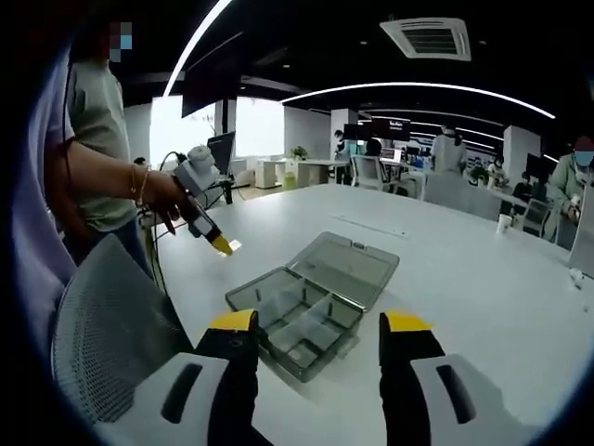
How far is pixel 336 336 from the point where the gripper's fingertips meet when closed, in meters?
0.09

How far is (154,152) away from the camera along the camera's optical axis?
112.49 inches

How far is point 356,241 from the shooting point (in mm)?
532

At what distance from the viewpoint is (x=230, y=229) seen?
58.7cm

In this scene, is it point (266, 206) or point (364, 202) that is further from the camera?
point (364, 202)

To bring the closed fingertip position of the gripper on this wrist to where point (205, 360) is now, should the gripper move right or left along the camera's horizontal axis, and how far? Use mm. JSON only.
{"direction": "left", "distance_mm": 52}

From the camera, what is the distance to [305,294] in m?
0.30

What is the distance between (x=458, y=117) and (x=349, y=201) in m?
5.78

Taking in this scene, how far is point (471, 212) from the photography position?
85.1cm

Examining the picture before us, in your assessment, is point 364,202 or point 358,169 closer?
point 364,202

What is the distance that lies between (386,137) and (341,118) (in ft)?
12.11

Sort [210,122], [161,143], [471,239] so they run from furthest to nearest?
[210,122] → [161,143] → [471,239]

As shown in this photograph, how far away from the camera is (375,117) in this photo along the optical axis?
2.63 metres

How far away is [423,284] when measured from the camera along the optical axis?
33.7 cm

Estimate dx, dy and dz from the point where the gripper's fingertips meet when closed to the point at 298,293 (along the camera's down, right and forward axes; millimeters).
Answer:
(49, -31, 163)

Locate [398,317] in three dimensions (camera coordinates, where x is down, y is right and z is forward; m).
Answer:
(0.049, 0.047, 0.089)

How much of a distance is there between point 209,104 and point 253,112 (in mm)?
4434

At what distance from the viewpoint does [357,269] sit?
0.31 meters

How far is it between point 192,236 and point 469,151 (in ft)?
21.98

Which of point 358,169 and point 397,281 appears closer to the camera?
point 397,281

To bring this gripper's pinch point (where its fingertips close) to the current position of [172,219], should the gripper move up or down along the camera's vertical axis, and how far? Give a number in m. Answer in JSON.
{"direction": "up", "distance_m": 0.066}

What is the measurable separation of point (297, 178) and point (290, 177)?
20.7cm

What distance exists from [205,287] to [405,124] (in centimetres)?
311.3

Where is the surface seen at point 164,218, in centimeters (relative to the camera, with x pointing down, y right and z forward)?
(-1.3, -26.1, 27.7)

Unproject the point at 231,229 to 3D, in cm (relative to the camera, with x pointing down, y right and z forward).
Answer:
(1.0, -25.9, 60.0)

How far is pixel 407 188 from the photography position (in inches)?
96.95

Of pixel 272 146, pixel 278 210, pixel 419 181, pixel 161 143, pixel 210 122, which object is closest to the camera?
pixel 278 210
